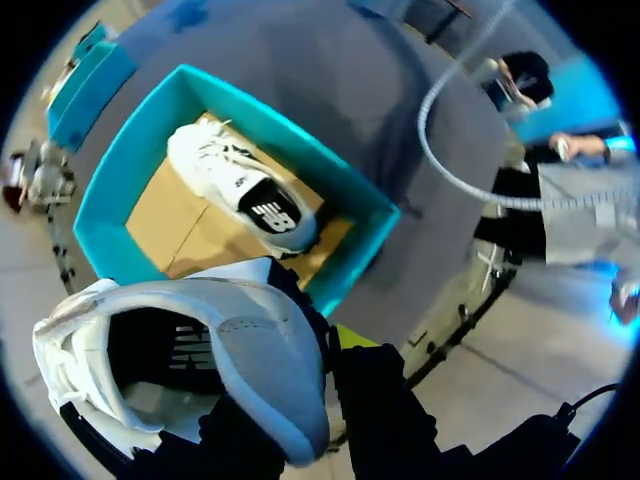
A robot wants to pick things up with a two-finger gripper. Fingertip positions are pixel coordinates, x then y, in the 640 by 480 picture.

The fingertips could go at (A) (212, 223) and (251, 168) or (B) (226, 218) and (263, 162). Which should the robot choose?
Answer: B

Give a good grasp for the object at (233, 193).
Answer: [[223, 217], [264, 161]]

